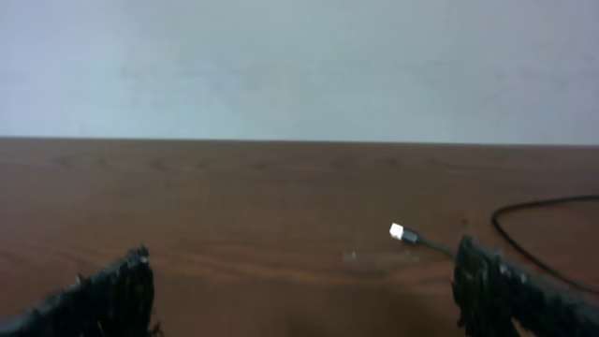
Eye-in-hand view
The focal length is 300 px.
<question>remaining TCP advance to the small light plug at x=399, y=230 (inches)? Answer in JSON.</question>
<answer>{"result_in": 8.9}</answer>
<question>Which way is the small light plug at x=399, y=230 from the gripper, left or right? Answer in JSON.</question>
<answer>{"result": "right"}</answer>
